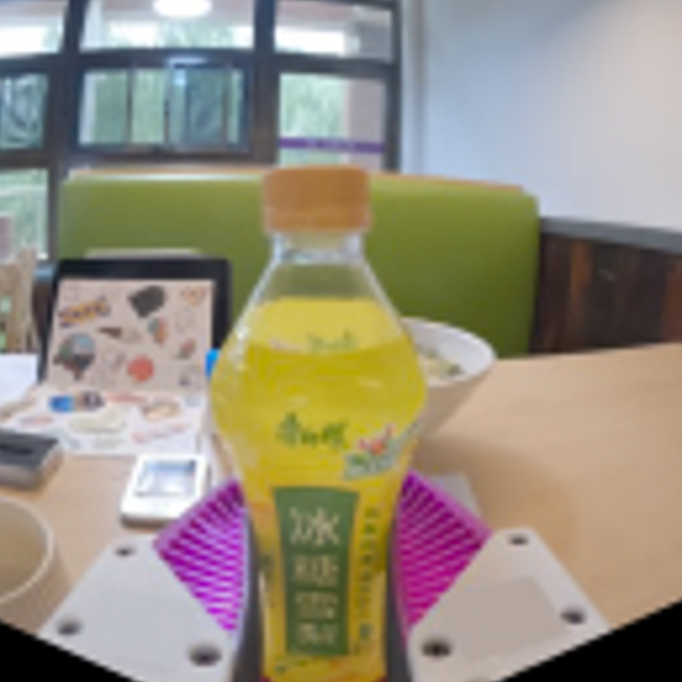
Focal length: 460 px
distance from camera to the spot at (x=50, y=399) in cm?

44.7

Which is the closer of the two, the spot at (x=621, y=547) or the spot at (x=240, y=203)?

spot at (x=621, y=547)

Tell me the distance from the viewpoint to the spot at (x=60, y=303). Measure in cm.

51.8

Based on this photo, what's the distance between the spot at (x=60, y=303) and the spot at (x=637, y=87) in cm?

155.8

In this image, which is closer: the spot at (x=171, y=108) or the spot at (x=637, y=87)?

spot at (x=637, y=87)

